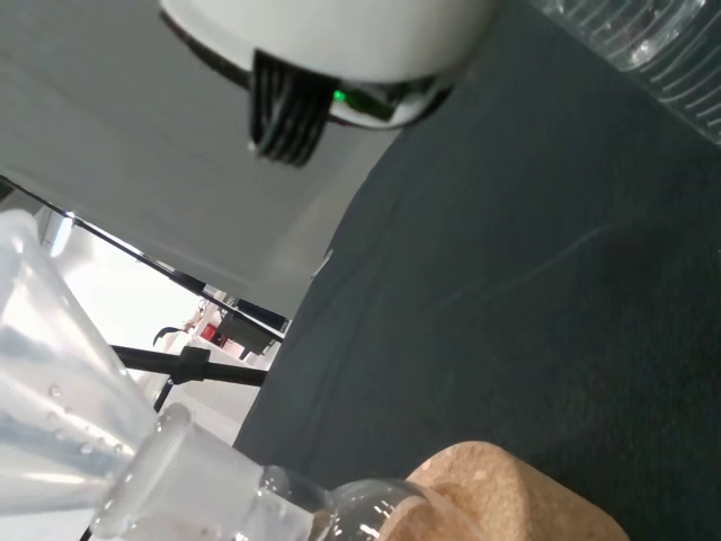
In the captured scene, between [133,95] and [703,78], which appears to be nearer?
[703,78]

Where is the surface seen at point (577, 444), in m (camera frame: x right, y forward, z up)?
(0.053, 0.172, -0.043)

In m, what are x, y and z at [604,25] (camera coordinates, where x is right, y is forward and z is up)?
(0.043, 0.124, 0.044)

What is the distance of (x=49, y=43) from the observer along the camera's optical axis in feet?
5.478

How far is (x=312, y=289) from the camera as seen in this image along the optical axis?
75.5 cm

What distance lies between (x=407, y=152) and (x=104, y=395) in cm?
60.5

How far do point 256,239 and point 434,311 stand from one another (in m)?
1.702

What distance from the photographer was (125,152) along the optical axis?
6.139ft

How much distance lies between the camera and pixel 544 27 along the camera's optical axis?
1.541 feet

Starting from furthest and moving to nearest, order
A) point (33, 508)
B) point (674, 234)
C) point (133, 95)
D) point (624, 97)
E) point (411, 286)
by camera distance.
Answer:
point (133, 95)
point (411, 286)
point (624, 97)
point (674, 234)
point (33, 508)

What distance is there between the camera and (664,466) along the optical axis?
0.143 m

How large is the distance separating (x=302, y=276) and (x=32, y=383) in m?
1.942

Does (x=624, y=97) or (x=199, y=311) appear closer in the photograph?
(x=624, y=97)

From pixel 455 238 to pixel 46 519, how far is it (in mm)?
277

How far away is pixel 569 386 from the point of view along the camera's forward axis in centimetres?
19.1

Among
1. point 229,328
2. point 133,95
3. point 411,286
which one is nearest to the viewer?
point 411,286

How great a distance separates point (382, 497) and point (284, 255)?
74.35 inches

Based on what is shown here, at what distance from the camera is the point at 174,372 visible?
27.62 inches

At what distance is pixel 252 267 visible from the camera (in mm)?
2080

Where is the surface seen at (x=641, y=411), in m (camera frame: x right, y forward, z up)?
(0.063, 0.158, -0.032)

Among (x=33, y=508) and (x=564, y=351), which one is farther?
(x=564, y=351)

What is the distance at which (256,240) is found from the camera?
199.5 cm

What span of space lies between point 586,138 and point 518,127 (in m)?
0.103
